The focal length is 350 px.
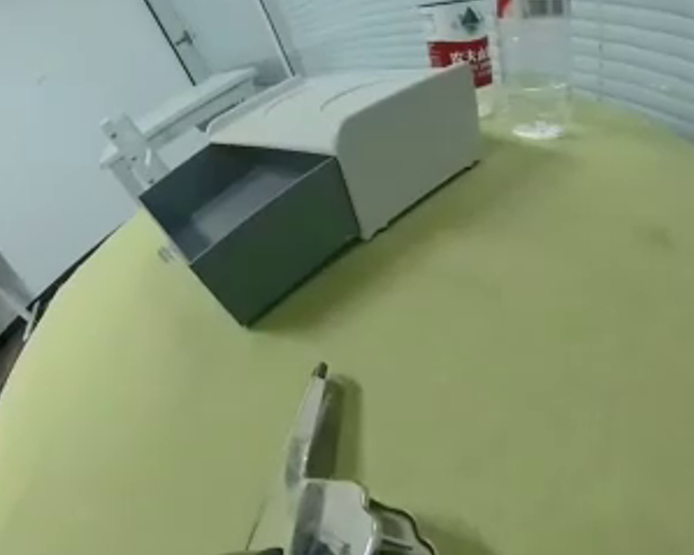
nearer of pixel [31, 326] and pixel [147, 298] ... Pixel [147, 298].
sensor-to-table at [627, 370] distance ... 142 mm.
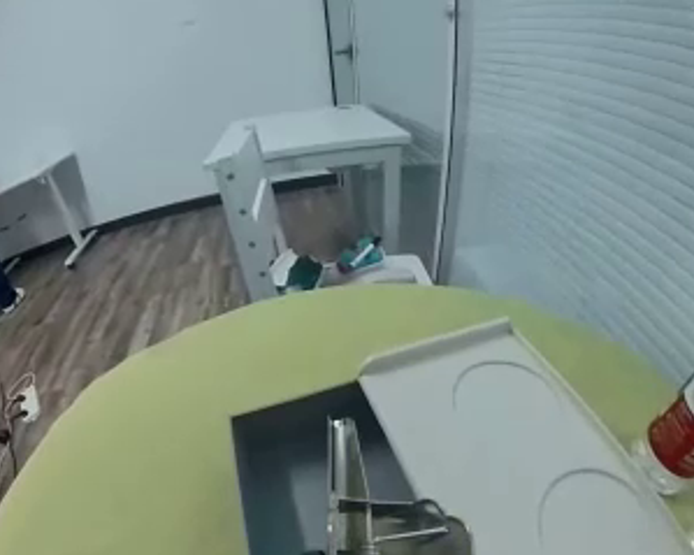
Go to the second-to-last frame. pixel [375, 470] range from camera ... 141 mm.
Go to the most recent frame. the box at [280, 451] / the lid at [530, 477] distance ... 199 mm.
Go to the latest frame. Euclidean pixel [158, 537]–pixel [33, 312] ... 2715 mm.
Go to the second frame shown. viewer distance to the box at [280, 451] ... 268 mm.
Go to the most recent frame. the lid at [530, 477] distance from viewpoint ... 180 mm.
